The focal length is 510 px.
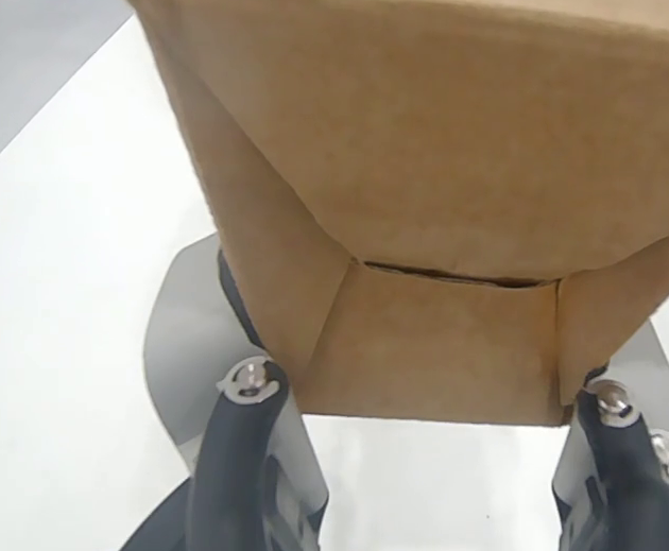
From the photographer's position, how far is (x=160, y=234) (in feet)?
1.317

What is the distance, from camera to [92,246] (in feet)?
1.295

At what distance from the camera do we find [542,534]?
251mm

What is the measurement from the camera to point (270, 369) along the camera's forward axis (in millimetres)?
97

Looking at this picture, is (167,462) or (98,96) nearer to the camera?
(167,462)

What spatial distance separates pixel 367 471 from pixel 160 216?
0.252 m

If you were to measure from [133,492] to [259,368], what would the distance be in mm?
225

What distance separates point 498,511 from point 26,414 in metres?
0.268

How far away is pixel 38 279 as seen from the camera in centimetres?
37.7

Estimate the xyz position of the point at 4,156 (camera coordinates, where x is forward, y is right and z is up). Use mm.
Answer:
(464, -270, 98)

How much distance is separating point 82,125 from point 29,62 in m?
1.651

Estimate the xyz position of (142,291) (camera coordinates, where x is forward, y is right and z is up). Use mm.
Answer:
(367, -126, -11)

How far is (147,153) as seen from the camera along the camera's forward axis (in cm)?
46.4

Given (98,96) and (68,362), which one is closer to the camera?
(68,362)

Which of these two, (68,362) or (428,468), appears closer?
(428,468)

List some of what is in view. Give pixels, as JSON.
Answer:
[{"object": "carton", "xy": [468, 112]}]

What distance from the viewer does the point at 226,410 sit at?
0.093m

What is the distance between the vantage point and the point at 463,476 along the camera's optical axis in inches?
10.80
